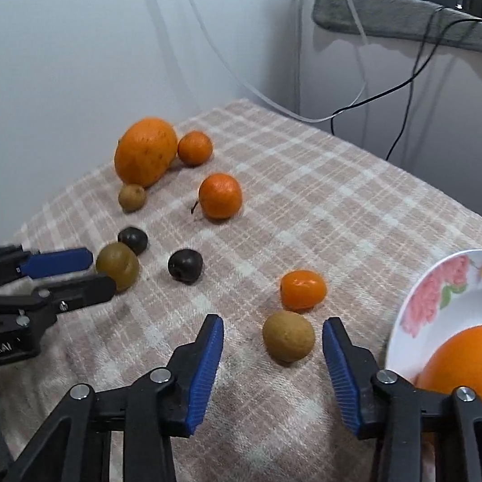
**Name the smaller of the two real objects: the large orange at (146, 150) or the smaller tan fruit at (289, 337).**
the smaller tan fruit

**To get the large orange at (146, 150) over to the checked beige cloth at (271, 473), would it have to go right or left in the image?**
right

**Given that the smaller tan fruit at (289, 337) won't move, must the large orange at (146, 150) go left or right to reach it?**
right

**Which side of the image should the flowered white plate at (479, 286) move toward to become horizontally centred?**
left

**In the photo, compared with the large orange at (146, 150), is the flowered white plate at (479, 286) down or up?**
down

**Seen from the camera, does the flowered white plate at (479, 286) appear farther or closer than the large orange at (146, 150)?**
closer

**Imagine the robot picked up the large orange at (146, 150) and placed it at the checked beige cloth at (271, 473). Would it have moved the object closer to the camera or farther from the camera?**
closer

